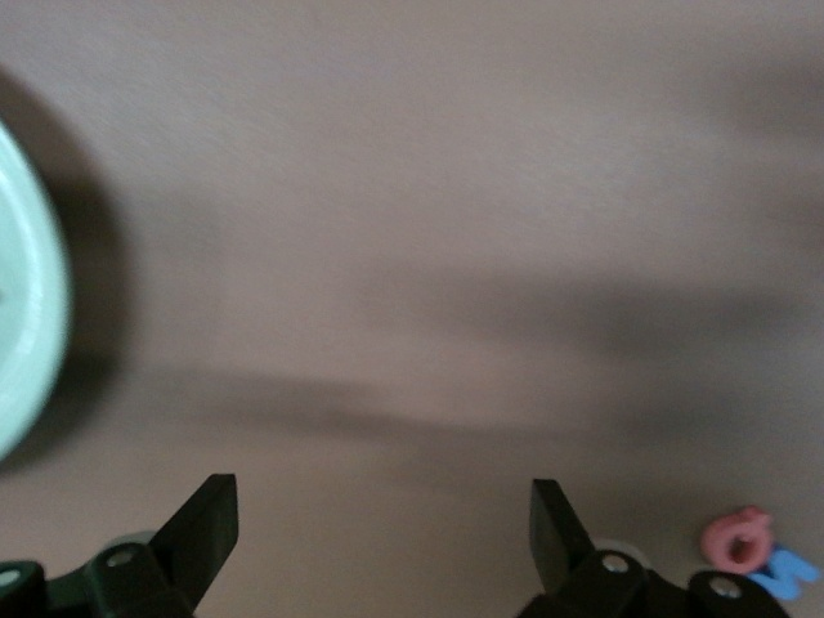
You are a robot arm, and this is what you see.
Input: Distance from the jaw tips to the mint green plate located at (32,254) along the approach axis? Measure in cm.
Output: Close to 3.1 cm.
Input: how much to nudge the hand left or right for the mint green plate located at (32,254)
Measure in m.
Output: Probably 0.136 m left.
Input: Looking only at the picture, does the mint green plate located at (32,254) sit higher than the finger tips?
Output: Yes.
